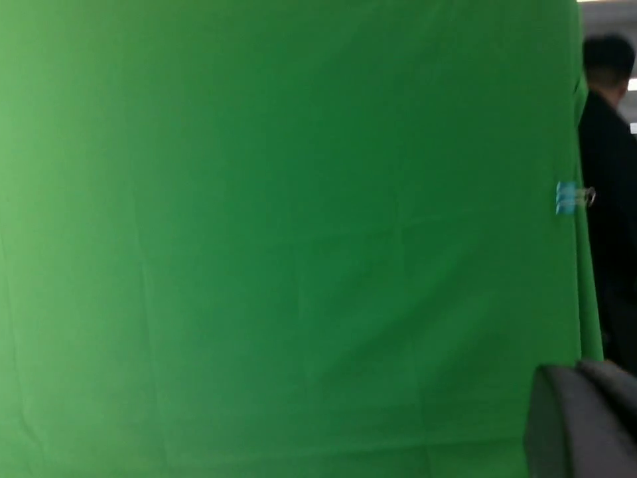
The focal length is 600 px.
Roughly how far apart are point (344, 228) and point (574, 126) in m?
0.274

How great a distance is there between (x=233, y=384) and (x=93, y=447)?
0.661 ft

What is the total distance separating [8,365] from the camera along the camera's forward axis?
0.774 m

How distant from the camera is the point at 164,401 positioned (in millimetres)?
745

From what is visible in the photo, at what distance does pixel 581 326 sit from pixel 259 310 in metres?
0.368

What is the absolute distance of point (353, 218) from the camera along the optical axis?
2.254 feet

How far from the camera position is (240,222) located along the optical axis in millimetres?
709

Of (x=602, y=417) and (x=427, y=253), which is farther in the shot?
(x=427, y=253)

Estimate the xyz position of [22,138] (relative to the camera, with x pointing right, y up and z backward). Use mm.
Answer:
(-351, 119, -742)

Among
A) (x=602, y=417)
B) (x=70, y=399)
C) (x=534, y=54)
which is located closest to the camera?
(x=602, y=417)

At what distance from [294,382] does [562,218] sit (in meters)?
0.358

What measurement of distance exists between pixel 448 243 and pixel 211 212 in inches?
10.90

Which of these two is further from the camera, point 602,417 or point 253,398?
point 253,398

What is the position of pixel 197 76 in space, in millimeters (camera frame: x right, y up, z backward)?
(-137, 185, -701)

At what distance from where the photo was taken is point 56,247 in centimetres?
74.8

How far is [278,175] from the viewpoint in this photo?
27.44 inches

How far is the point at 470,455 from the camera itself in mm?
685

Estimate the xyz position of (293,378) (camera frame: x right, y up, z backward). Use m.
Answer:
(-0.029, -0.166, -0.716)

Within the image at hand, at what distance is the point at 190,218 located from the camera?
718 millimetres

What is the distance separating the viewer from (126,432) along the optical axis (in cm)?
75.7

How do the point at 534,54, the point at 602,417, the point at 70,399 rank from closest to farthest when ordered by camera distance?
the point at 602,417 < the point at 534,54 < the point at 70,399

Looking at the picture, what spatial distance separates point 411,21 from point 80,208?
44.1 centimetres
